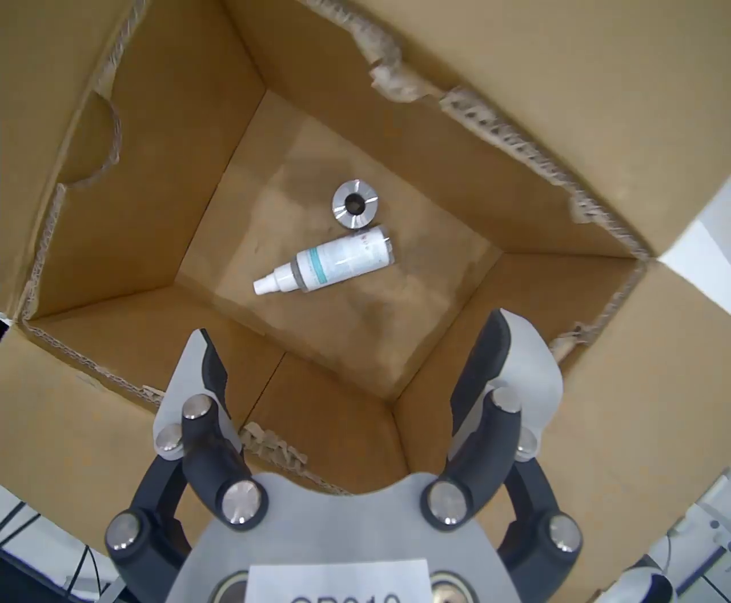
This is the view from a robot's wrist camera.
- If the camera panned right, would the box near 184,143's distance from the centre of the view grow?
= yes
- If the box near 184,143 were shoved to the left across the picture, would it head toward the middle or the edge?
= the edge
